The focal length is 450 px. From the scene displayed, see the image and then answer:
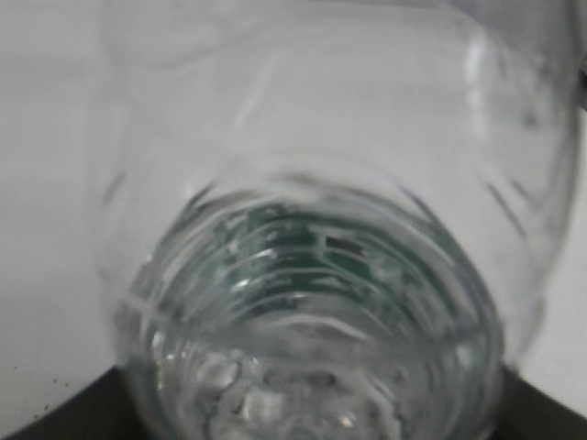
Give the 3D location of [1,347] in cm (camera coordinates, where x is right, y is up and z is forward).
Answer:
(-10.1, -4.9, 15.7)

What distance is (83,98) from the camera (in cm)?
29.7

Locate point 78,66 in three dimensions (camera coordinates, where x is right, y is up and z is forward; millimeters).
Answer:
(-157, 101, 331)

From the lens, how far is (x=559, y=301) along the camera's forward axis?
7.88 inches

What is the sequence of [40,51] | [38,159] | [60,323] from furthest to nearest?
[40,51]
[38,159]
[60,323]

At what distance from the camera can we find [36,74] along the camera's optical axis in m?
0.317

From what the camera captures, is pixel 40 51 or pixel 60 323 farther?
pixel 40 51

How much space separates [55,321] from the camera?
0.552 feet

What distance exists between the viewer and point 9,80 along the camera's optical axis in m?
0.308

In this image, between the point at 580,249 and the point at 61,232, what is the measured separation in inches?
9.69

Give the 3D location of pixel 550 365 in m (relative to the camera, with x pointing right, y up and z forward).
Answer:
(0.099, -0.061, 0.174)

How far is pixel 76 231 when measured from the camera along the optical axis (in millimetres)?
206

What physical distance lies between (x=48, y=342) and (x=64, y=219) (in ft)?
0.223

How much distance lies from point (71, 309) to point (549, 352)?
18.6cm

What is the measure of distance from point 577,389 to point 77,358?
0.590ft

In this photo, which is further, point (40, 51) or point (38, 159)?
point (40, 51)

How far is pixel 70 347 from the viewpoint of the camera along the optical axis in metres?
0.160

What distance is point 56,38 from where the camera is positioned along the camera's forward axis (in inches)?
14.34

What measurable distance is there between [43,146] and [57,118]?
30 mm

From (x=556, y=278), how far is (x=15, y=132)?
0.296 m

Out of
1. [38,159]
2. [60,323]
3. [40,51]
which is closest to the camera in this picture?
[60,323]

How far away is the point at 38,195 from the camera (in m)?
0.221
